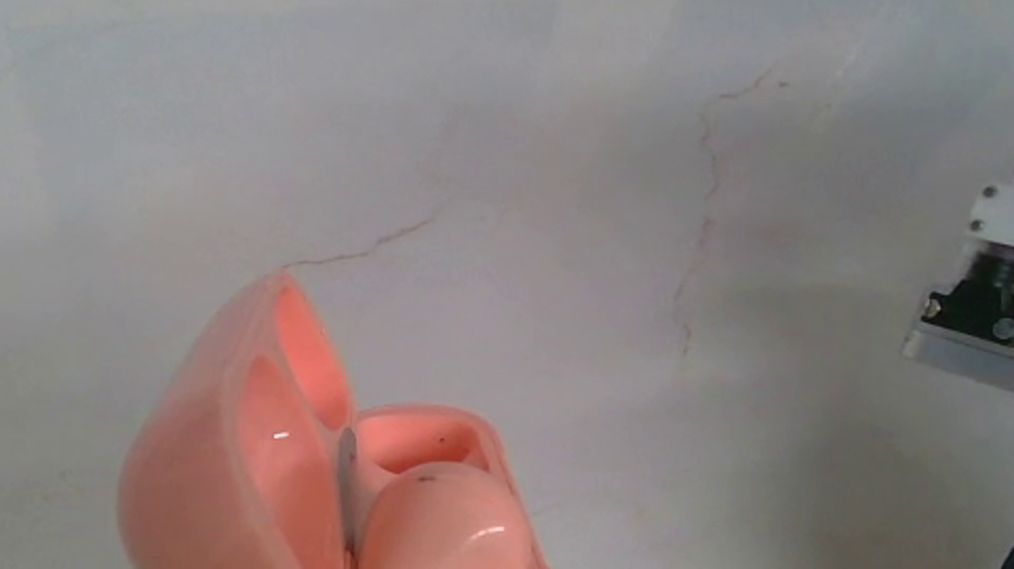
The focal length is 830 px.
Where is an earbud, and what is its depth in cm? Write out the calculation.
Position in the image: (445, 544)
Edges: (357, 564), (528, 564)
Apparent size = 528 - 357 = 171 px
Physical size ≈ 1.5 cm
Distance from the camera = focal length · physical size / apparent size = 830 · 1.5 / 171 = 7.3 cm
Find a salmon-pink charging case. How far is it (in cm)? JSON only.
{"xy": [254, 513], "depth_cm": 6.4}
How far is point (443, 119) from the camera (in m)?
0.357
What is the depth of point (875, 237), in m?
0.374
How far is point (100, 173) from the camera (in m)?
0.301
